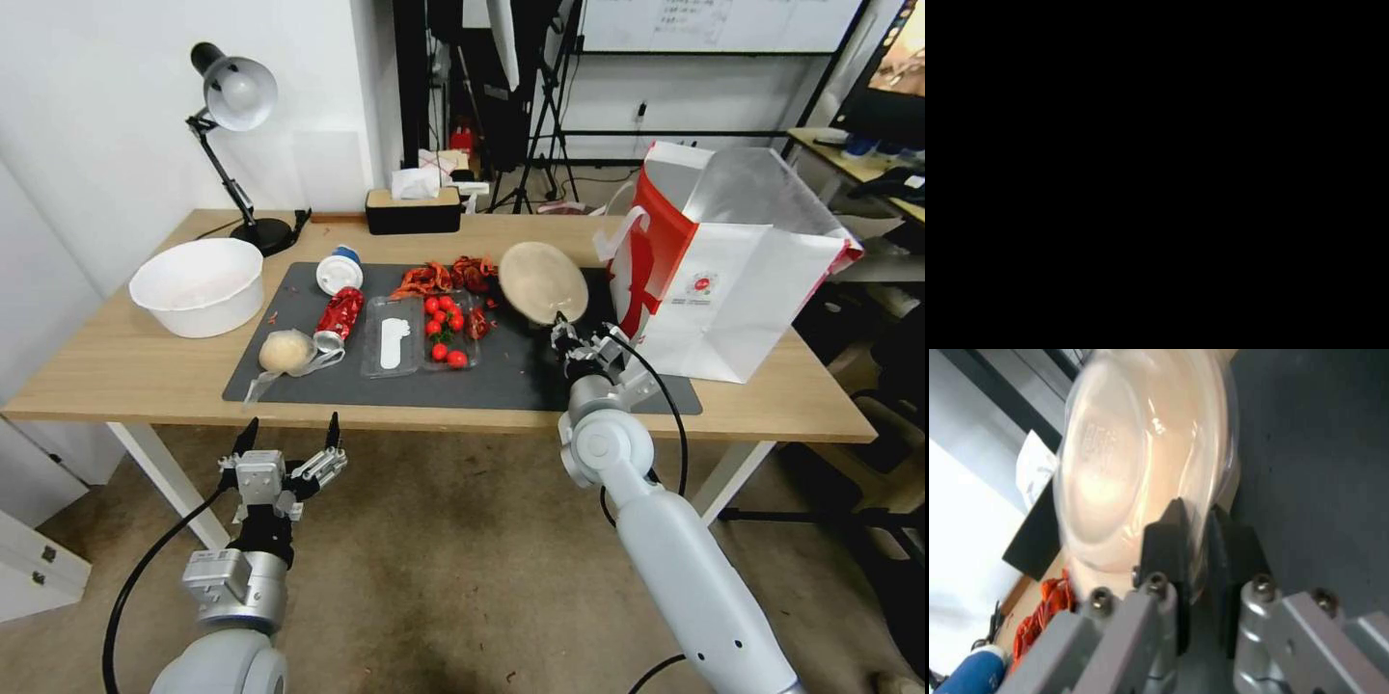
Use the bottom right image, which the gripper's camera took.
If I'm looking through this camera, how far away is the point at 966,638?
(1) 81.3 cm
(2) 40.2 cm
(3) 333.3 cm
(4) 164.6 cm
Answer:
1
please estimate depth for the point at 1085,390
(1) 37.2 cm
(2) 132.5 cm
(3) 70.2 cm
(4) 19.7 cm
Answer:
4
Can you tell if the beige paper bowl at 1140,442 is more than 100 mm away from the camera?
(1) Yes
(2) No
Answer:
1
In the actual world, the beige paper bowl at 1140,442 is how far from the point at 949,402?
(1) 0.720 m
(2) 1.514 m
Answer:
1
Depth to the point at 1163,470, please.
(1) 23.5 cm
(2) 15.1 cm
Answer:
2
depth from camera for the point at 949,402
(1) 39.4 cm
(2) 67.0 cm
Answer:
2
